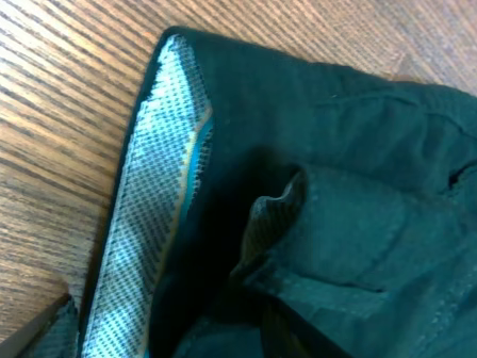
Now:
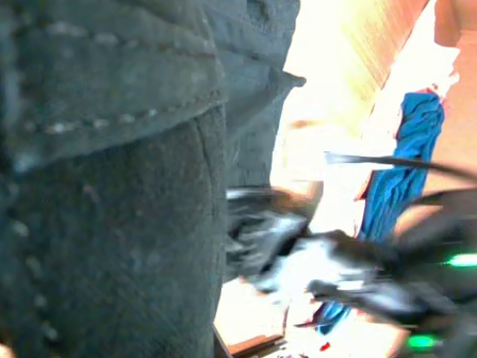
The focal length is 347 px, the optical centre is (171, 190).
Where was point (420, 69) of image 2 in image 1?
out of view
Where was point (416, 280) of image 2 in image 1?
out of view
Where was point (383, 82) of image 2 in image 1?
out of view
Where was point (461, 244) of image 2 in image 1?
out of view
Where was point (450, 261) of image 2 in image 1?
out of view
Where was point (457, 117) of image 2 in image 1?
out of view
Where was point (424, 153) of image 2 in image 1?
out of view
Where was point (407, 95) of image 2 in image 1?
out of view
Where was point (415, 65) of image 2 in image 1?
out of view
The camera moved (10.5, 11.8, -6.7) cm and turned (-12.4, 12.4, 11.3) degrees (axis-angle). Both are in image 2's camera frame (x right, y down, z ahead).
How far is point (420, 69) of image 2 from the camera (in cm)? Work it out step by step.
Match in image 1: out of view, so can't triangulate
Estimated depth ≈ 69.1 cm
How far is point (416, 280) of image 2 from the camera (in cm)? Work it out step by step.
Match in image 1: out of view, so can't triangulate
Estimated depth ≈ 23.2 cm
